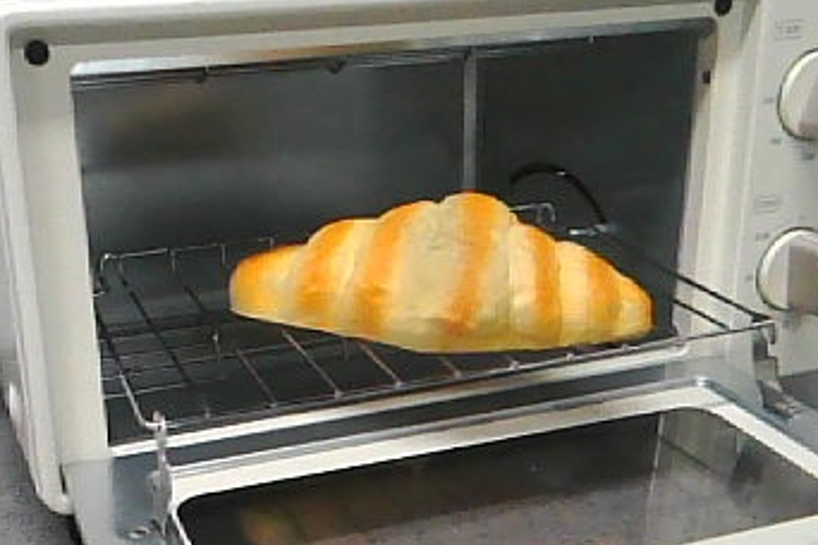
I'd like the real length of the bread at (429, 276), please.
A: 91 millimeters
B: 142 millimeters
C: 221 millimeters
Answer: B
Depth estimate for the bread at (429, 276), please.
A: 187 millimeters
B: 411 millimeters
Answer: B
